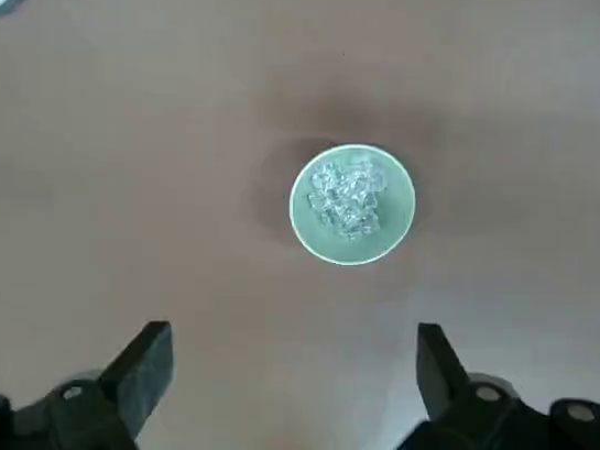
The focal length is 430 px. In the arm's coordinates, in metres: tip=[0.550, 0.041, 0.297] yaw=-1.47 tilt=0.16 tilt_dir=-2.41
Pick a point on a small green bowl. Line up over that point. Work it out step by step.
Small green bowl: at (353, 206)
Going straight down, the gripper lands at: (289, 168)
Gap right in the image ~ 0.063 m
Gap up in the image ~ -0.034 m
Image right, in the arm's axes = (cos(yaw), sin(yaw)) = (cos(-1.47), sin(-1.47)) = (0.101, -0.995)
Image up, in the arm's axes = (-sin(yaw), cos(yaw)) = (0.995, 0.101)
Move = gap right * image right + gap up * image up = 0.063 * (0.101, -0.995) + (-0.034) * (0.995, 0.101) = (-0.027, -0.066) m
Goal = tip + move = (0.550, 0.041) + (-0.027, -0.066) = (0.523, -0.025) m
Length of the move = sqrt((-0.027)**2 + (-0.066)**2) = 0.071 m
Lined up before moving (within 0.02 m)? 0.071 >= 0.02, so no
